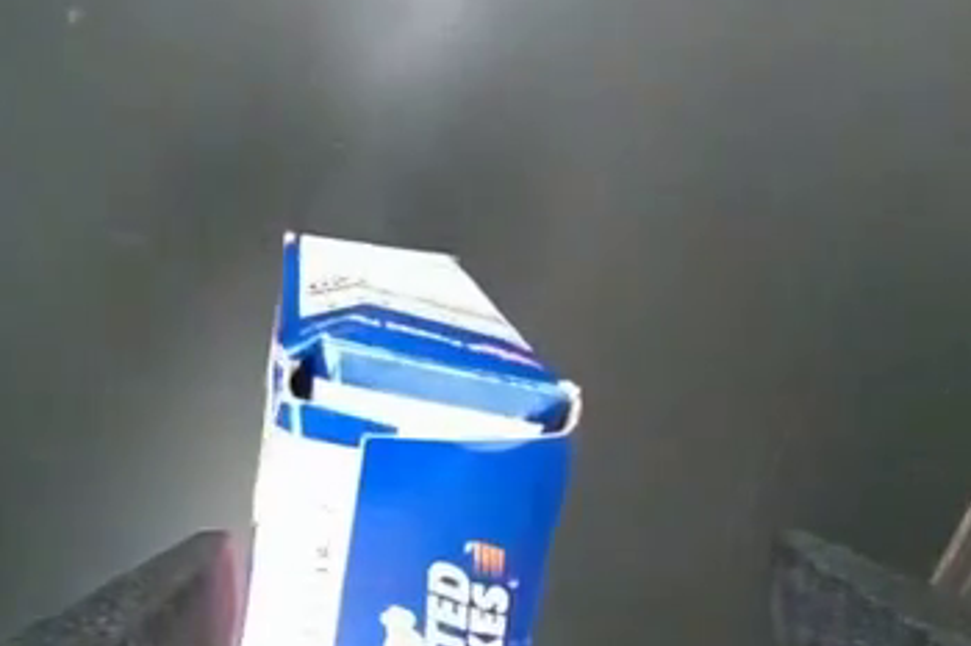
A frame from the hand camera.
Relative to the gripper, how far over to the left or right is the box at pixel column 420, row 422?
left 1.1 centimeters
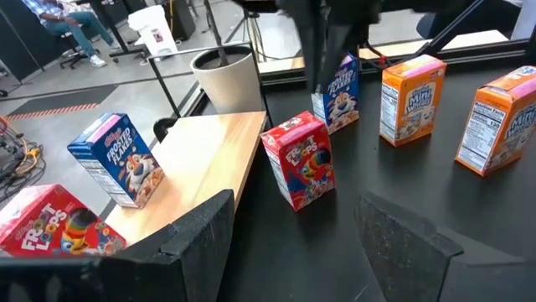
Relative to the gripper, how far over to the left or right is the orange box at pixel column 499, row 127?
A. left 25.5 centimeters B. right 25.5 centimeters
B
